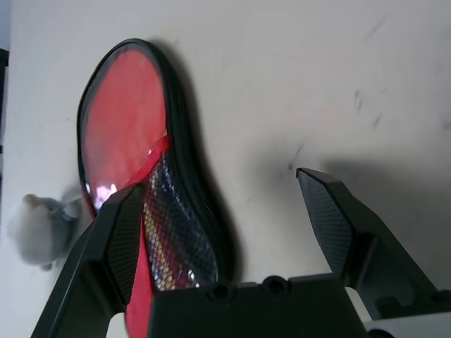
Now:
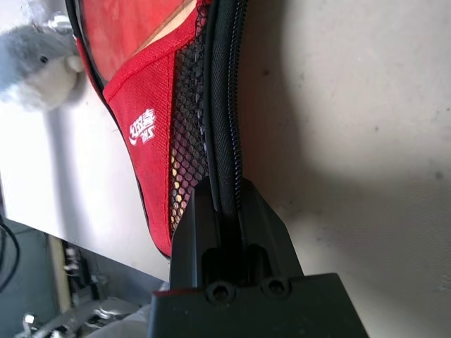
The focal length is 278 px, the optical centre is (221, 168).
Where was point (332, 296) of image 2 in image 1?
on the gripper
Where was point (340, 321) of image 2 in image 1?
on the gripper
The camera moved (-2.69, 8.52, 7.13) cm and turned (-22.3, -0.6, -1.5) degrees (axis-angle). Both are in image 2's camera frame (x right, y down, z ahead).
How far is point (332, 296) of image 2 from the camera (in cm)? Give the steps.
Same point in image 1: it moves with the camera, so can't triangulate
Depth ≈ 6.3 cm
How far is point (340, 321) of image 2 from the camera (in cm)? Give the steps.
Same point in image 1: it moves with the camera, so can't triangulate
Depth ≈ 5.8 cm
